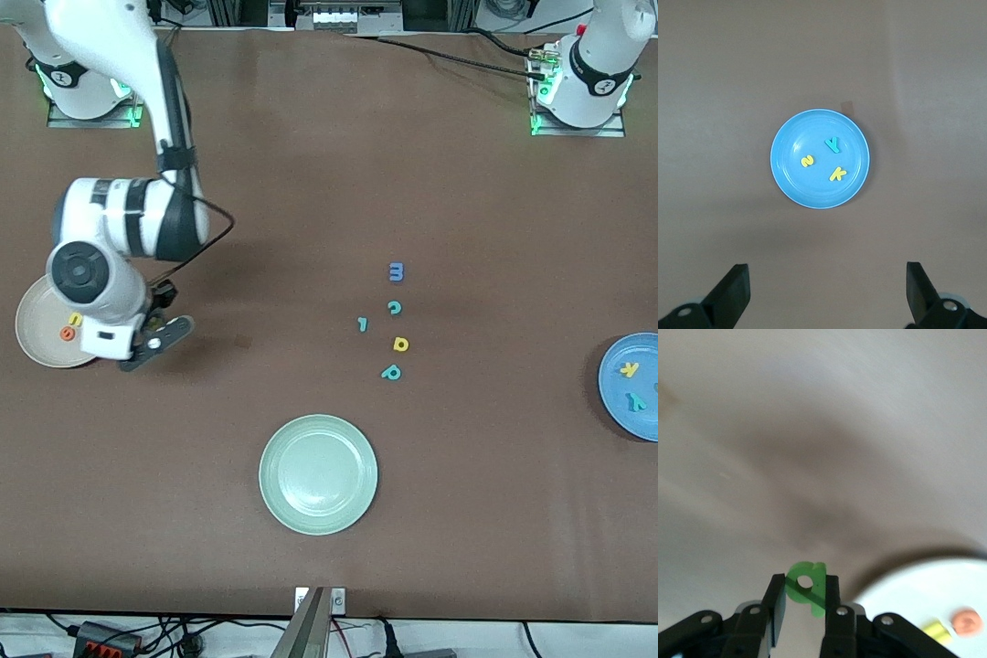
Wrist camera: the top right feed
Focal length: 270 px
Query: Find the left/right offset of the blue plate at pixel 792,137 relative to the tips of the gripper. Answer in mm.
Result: left by 98 mm
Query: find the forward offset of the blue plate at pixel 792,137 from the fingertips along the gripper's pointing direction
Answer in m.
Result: 0.384 m
